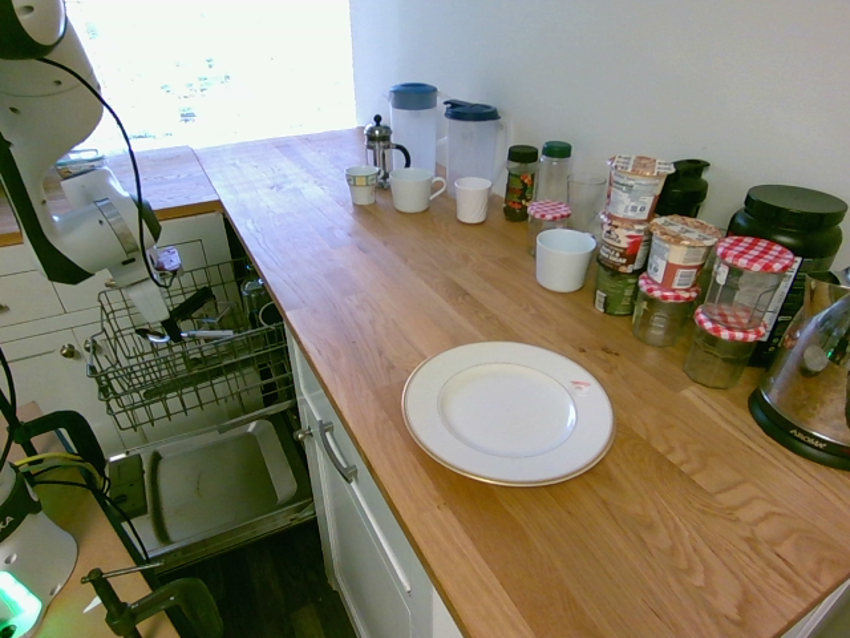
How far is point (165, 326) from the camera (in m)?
0.99
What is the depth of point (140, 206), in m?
0.79
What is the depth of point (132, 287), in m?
0.86
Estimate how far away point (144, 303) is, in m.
0.87
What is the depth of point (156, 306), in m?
0.88
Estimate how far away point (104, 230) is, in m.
0.76
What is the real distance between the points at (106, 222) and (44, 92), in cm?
21.9
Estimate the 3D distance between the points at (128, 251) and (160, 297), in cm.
11.0
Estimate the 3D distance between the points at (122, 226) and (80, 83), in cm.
22.5
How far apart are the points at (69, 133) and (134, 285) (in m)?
0.30
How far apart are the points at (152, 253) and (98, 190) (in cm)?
14.0
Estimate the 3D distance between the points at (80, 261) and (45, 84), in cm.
25.9
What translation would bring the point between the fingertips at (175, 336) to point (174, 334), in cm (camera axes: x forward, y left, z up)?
-1.4, -0.4, 0.6
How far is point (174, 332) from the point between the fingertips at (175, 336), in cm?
1.9
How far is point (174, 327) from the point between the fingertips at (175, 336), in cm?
3.1
